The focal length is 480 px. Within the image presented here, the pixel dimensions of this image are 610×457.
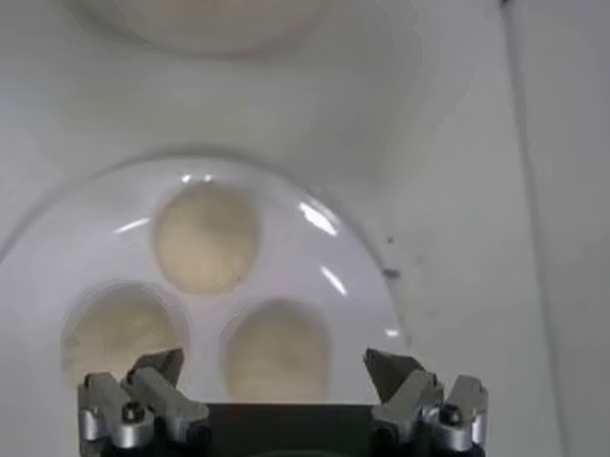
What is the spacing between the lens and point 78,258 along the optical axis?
0.32 metres

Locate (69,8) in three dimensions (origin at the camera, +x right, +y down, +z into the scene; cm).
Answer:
(-18.1, -16.9, 35.4)

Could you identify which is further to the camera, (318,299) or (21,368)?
(318,299)

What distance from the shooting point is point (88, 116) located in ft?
1.12

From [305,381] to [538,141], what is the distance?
0.28m

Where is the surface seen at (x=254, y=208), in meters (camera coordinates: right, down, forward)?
(-0.038, -0.015, 0.356)

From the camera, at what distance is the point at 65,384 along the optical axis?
30.1 centimetres

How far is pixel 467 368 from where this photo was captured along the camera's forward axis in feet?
1.25

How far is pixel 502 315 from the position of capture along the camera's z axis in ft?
1.30

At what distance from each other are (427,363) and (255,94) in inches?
9.67

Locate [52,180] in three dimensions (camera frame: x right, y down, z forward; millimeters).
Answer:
(-181, -34, 327)

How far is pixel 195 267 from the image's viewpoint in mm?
340

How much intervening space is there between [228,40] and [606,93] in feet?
1.02

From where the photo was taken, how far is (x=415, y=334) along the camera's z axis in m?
0.37

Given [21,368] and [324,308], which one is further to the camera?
[324,308]

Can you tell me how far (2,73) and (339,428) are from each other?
344 mm

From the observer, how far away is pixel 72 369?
30.4cm

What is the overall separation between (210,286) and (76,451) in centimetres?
14.1

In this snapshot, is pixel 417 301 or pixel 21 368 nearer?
pixel 21 368

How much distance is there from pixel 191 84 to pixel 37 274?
0.592ft

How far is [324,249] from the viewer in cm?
36.7
